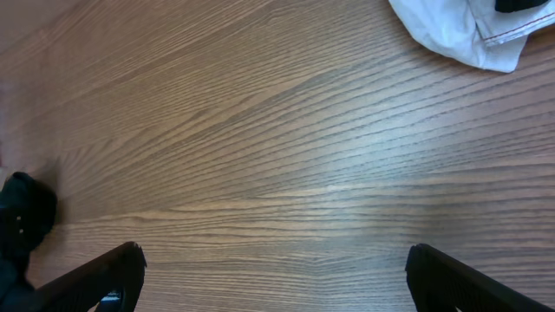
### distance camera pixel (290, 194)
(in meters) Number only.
0.313

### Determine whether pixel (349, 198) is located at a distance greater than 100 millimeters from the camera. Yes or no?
yes

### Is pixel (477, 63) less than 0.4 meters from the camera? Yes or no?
yes

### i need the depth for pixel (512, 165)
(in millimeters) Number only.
231

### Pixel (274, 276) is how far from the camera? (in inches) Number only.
12.5

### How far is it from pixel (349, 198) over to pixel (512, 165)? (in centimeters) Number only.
13.8

